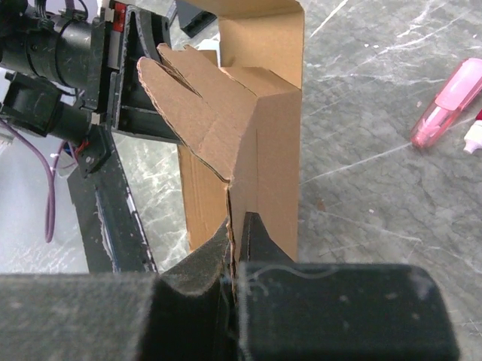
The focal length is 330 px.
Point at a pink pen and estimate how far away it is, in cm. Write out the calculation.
Position in the image: (471, 77)
Edges: (438, 93), (460, 111)
Span in pixels = √((460 - 438)² + (111 - 93)²) = 28 px
Actual span ≈ 2.4 cm
Depth = focal length × actual span / span in pixels = 330 × 2.4 / 28 = 28.3 cm
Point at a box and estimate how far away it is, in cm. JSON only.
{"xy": [229, 107], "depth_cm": 15.3}
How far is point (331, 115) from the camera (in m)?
0.34
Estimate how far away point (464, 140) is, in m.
0.27
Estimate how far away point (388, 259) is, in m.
0.28
